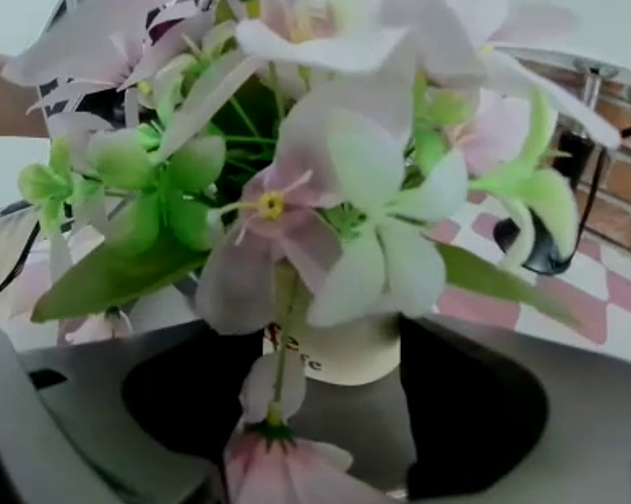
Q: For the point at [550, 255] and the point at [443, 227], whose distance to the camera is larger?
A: point at [443, 227]
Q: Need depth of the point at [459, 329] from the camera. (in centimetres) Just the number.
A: 6.7
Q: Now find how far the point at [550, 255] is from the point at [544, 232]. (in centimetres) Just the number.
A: 2.4
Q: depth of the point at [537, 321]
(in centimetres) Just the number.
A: 16.2
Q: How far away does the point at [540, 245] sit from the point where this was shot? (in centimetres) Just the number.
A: 19.2
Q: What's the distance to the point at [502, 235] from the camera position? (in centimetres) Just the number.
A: 23.2
